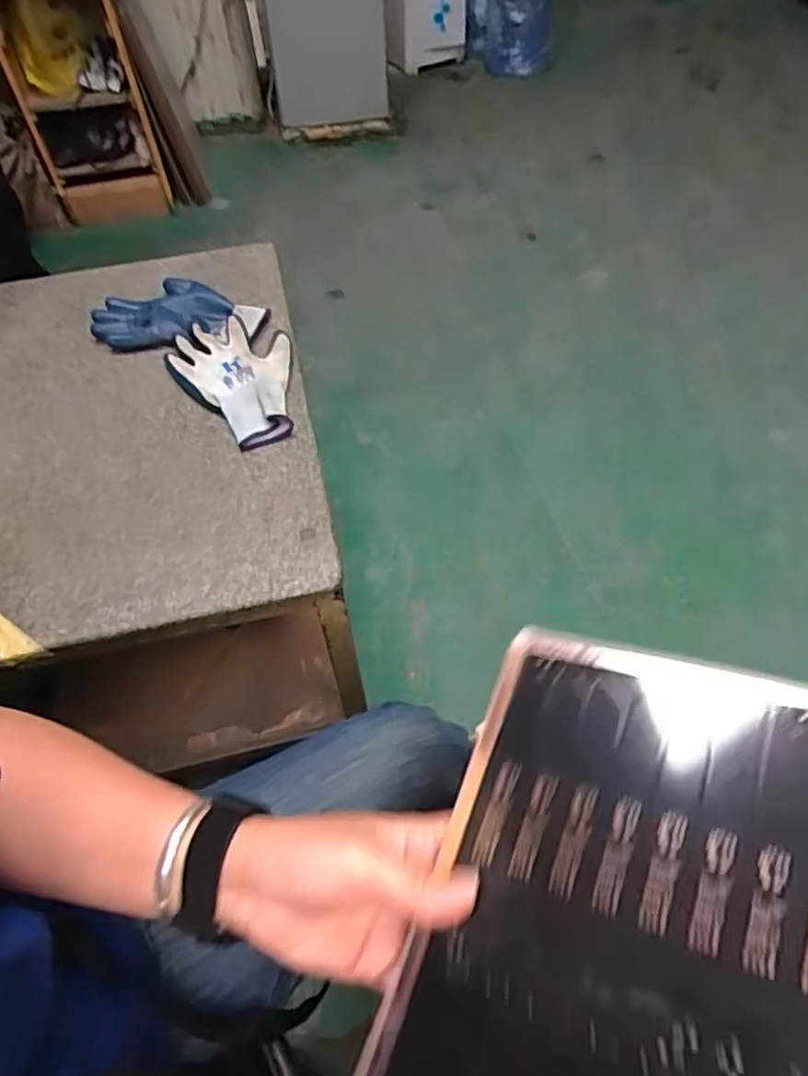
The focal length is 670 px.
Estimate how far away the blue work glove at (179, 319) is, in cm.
85.4
